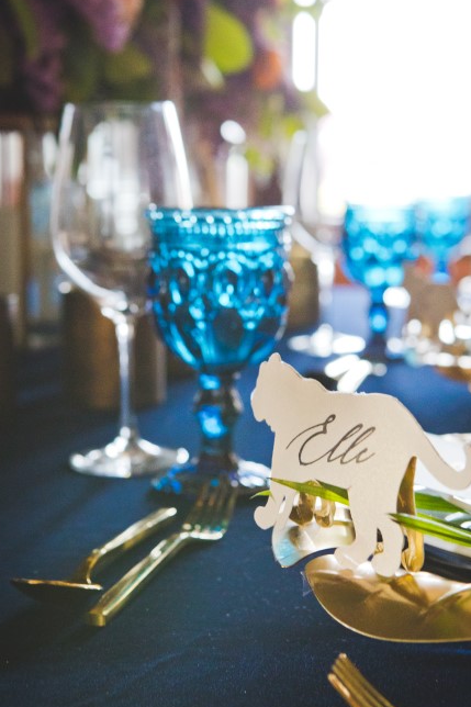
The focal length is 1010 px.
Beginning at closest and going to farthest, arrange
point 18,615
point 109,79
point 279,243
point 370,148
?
1. point 18,615
2. point 279,243
3. point 109,79
4. point 370,148

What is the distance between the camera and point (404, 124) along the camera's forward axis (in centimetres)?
441

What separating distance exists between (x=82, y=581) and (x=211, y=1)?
1122mm

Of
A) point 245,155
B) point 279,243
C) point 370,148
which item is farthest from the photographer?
point 370,148

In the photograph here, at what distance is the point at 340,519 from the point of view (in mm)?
477

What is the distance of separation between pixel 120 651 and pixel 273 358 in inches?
5.9

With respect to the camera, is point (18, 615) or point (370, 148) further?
point (370, 148)

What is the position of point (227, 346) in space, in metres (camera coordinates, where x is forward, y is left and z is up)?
(0.68, 0.01, 0.00)

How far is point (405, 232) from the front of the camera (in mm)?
1168

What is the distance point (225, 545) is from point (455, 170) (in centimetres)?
406

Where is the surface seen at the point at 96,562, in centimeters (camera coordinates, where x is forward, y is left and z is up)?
(54, 7, -11)

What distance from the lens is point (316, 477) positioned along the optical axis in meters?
0.45

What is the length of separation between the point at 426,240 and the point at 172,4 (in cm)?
49

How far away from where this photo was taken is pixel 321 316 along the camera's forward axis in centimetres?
151

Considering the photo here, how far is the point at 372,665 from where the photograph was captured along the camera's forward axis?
1.44 ft

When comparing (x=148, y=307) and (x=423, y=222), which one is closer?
(x=148, y=307)

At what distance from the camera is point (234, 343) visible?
2.23ft

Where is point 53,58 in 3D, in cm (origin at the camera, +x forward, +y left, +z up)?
(112, 20, 33)

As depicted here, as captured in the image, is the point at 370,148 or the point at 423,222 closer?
the point at 423,222

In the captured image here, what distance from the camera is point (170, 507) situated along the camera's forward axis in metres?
0.65

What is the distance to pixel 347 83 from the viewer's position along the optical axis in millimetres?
4430

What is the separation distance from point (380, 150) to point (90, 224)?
3.93 m

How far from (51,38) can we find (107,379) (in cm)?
41
